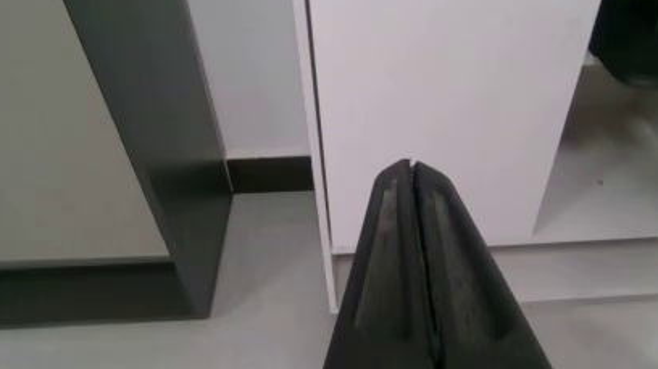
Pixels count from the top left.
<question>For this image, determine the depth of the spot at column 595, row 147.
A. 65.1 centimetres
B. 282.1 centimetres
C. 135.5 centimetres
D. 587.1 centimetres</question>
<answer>A</answer>
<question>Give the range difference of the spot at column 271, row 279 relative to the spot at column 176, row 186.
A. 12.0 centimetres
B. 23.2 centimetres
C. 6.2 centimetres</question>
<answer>A</answer>
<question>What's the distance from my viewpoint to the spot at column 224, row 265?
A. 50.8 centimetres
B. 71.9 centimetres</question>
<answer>B</answer>
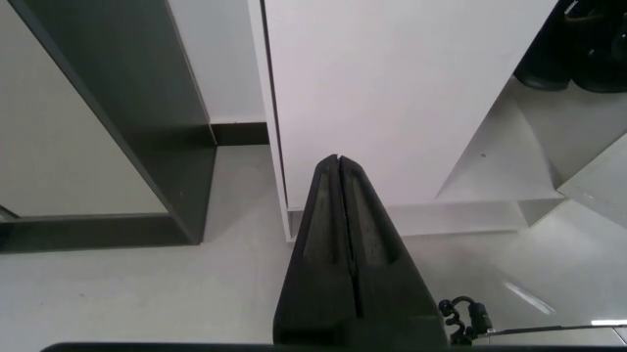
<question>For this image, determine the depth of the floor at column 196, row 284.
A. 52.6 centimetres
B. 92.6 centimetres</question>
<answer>A</answer>
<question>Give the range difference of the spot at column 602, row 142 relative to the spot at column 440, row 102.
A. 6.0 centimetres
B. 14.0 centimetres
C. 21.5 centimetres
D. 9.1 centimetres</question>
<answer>D</answer>
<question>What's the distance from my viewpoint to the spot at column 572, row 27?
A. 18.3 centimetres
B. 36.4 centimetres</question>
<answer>B</answer>
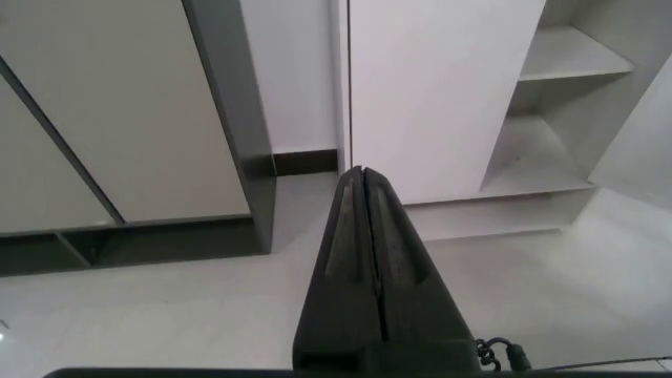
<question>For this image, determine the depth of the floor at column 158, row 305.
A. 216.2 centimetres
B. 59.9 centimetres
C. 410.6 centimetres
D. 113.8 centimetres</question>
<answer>B</answer>
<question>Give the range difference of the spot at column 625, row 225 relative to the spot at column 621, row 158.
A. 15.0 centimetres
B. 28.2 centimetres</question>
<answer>A</answer>
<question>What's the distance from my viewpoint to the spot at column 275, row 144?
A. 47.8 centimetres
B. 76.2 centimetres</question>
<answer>B</answer>
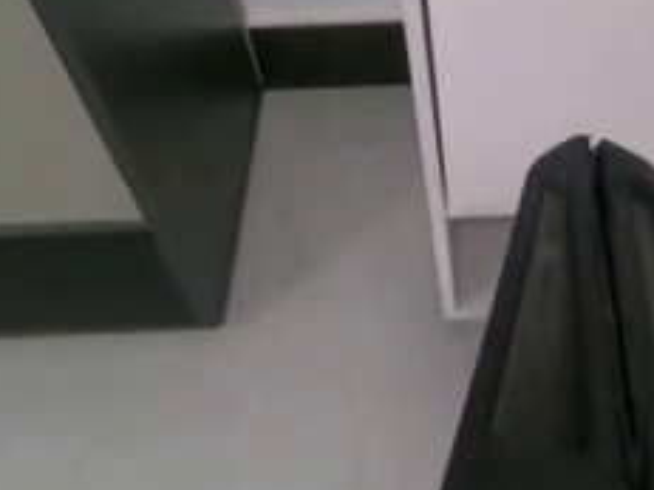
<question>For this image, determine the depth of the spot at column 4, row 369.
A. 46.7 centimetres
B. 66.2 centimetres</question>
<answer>B</answer>
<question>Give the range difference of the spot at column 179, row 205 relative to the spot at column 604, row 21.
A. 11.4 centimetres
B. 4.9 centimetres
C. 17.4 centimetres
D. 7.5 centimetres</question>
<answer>C</answer>
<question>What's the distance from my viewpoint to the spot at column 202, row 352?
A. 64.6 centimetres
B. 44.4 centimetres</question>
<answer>A</answer>
